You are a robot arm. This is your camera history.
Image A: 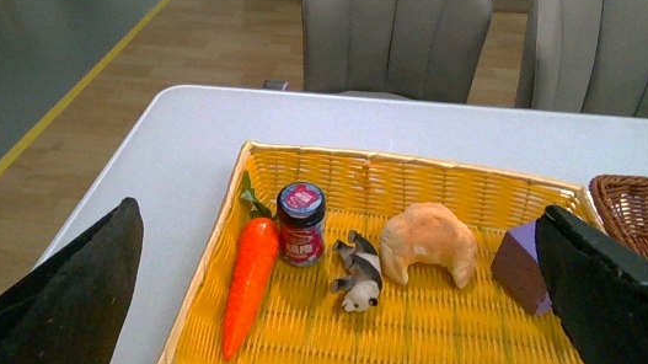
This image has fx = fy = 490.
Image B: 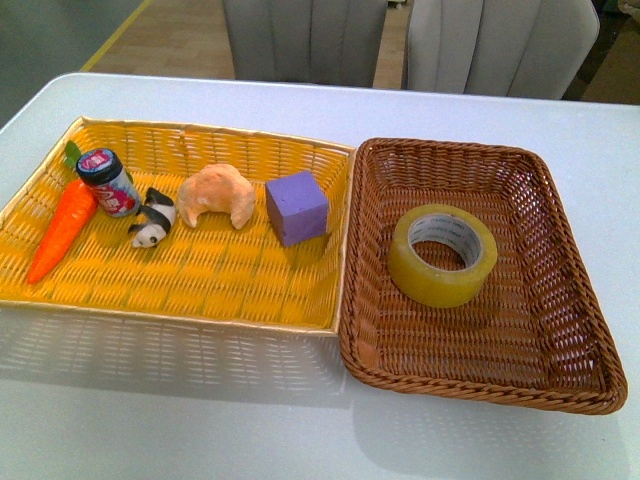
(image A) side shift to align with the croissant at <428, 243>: right: 13 cm
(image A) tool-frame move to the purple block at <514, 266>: right: 20 cm, down: 28 cm and forward: 25 cm
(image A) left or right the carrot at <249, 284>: left
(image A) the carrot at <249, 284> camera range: 45 cm
